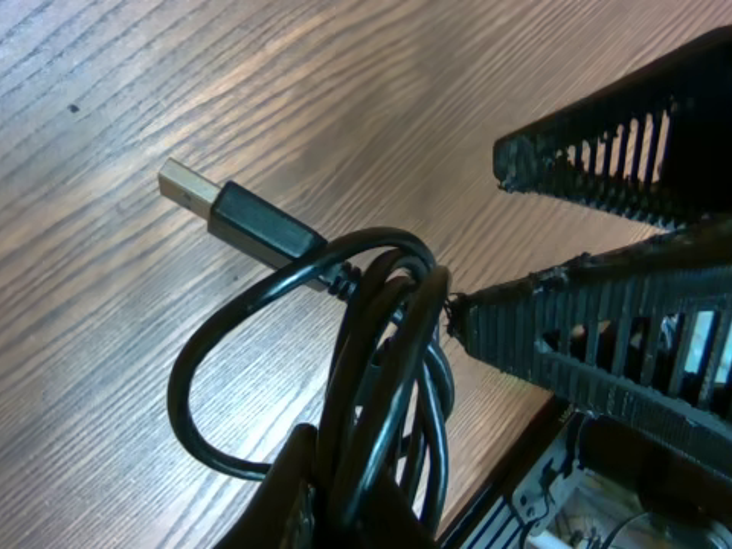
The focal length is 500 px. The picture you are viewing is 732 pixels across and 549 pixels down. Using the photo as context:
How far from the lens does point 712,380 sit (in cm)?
9.6

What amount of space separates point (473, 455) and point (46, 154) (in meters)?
0.359

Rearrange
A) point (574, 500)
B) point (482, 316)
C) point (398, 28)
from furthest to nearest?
1. point (574, 500)
2. point (398, 28)
3. point (482, 316)

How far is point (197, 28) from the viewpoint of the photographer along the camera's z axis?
0.745 ft

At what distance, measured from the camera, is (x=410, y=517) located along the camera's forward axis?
0.200 feet

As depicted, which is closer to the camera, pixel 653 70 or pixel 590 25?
pixel 653 70

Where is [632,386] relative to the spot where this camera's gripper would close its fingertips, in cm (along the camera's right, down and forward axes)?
(5.7, -1.3, 0.1)

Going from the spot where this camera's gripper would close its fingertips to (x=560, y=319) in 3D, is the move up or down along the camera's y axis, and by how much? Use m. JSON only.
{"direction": "up", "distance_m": 0.025}

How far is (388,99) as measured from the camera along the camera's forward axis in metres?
0.294

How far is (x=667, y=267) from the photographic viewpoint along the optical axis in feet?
0.272

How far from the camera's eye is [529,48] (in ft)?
1.158

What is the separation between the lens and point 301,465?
0.074 m

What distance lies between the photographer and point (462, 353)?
374mm

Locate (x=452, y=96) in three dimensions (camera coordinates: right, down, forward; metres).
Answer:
(0.055, -0.114, 0.322)

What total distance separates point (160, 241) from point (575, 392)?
0.200 meters

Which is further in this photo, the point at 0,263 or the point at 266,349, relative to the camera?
the point at 266,349

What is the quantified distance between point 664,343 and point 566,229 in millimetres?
341

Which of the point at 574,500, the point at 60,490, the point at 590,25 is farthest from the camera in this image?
the point at 574,500

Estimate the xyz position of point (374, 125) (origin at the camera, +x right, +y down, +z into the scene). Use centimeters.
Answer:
(0.4, -8.8, 29.3)

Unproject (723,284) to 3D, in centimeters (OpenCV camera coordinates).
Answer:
(5.5, 0.2, 8.0)

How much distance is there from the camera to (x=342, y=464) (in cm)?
7.1

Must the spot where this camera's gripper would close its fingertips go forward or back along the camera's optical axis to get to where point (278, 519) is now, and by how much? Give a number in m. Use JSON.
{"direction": "back", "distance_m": 0.036}

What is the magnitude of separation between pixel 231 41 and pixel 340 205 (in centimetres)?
10.3

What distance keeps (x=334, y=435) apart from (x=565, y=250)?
15.24 inches

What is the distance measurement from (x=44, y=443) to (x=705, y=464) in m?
0.252

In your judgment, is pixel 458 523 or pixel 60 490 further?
pixel 458 523

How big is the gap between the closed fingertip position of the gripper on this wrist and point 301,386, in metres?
0.209
